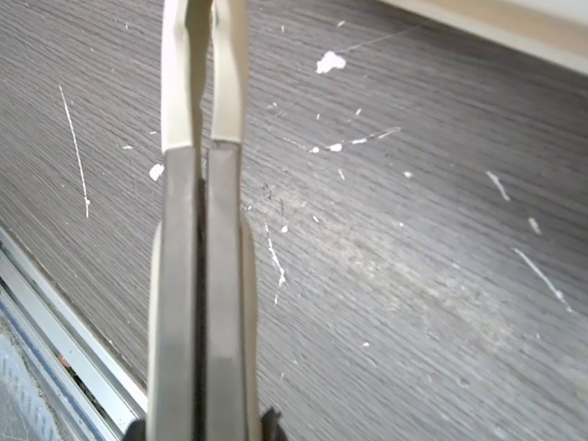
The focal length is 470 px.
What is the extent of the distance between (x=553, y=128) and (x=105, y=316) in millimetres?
243

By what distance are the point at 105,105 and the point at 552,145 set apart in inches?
7.97

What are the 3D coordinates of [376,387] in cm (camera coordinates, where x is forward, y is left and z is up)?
(18.4, -2.7, -5.6)

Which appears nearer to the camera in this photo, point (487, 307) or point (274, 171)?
point (487, 307)

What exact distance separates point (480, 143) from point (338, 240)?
5.7 centimetres

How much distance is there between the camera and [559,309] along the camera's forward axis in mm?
149

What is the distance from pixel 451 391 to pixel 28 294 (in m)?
0.291

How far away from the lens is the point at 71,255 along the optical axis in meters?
0.286

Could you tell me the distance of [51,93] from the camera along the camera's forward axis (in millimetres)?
266

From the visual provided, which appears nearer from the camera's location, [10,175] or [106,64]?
[106,64]

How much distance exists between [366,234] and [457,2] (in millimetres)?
75

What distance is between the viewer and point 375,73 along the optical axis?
0.526ft

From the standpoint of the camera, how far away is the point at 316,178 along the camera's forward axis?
0.180 metres

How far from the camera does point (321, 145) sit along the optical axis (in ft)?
0.579

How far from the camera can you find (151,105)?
0.220 meters

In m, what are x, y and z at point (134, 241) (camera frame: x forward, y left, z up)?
(0.247, 0.090, -0.011)

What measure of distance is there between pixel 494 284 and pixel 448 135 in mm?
44

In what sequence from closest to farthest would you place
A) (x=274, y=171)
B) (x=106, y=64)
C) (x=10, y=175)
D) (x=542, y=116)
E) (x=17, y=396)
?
(x=542, y=116), (x=274, y=171), (x=106, y=64), (x=10, y=175), (x=17, y=396)

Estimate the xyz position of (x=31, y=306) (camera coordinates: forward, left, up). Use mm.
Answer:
(324, 197, -60)

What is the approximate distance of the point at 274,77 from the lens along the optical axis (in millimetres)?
180

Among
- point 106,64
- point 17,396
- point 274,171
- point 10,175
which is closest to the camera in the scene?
point 274,171

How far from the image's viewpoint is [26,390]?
0.343 metres

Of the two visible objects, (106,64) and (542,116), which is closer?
(542,116)
